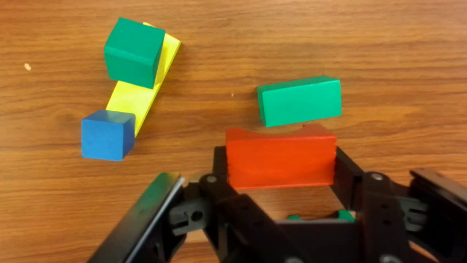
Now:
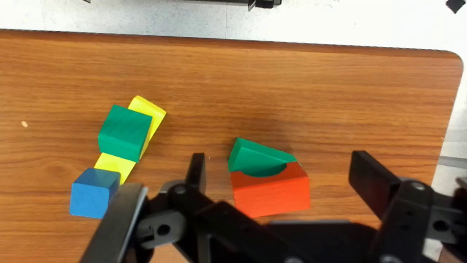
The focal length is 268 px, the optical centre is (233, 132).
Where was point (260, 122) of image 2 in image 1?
[289, 48]
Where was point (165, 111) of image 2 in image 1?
[179, 41]
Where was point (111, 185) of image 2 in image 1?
[125, 122]
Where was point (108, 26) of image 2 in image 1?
hidden
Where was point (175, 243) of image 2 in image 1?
on the gripper
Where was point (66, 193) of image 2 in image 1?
[79, 144]
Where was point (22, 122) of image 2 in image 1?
[25, 64]
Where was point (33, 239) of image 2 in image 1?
[49, 199]
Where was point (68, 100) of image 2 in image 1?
[72, 36]
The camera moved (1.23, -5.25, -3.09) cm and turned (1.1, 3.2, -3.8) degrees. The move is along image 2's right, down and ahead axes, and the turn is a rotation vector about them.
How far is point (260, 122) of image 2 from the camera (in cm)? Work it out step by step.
In image 1: (289, 48)
Lens distortion: small
Corrected for the turn = (289, 48) rotated by (-1.1, -3.2, 3.8) degrees = (278, 58)
Disparity in y = 58 - 122 = -64 px
Pixels from centre = 58 - 132 = -74 px
Depth = (focal length × move down - pixels from centre × move ahead) / disparity = (268 × (-5.25) - (-74) × (-3.09)) / (-64) = (-1407 - 228.66) / (-64) = -1635.66 / (-64) = 25.6 cm
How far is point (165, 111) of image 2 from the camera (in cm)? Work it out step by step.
In image 1: (179, 41)
Lens distortion: small
Corrected for the turn = (179, 41) rotated by (-1.1, -3.2, 3.8) degrees = (170, 42)
Disparity in y = 42 - 111 = -69 px
Pixels from centre = 42 - 132 = -90 px
Depth = (focal length × move down - pixels from centre × move ahead) / disparity = (268 × (-5.25) - (-90) × (-3.09)) / (-69) = (-1407 - 278.1) / (-69) = -1685.1 / (-69) = 24.4 cm
